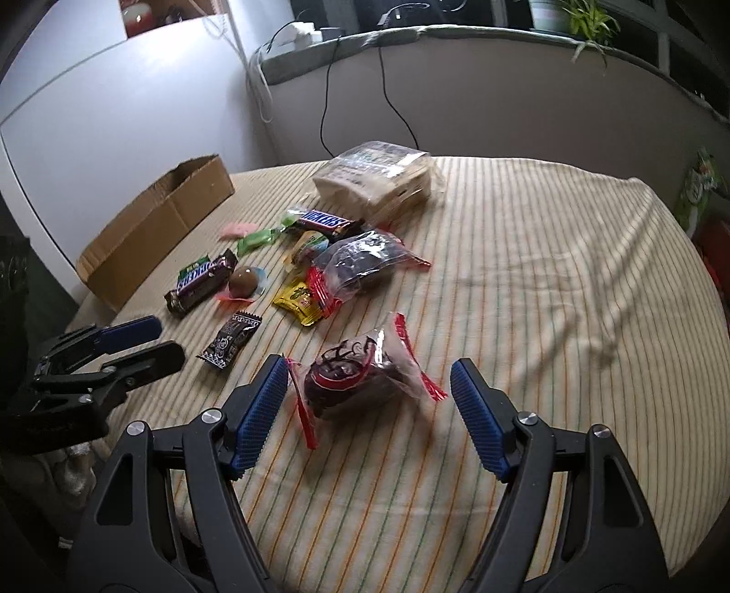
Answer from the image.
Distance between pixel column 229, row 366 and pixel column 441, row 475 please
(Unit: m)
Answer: Close to 0.146 m.
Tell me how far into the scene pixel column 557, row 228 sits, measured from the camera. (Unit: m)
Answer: It's 0.194 m away.
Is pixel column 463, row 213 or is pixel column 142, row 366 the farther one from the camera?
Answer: That would be pixel column 463, row 213.
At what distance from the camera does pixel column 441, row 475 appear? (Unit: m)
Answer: The depth is 0.105 m.
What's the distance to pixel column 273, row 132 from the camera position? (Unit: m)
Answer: It's about 0.654 m away.
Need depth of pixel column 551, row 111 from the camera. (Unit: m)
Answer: Estimated at 0.404 m.
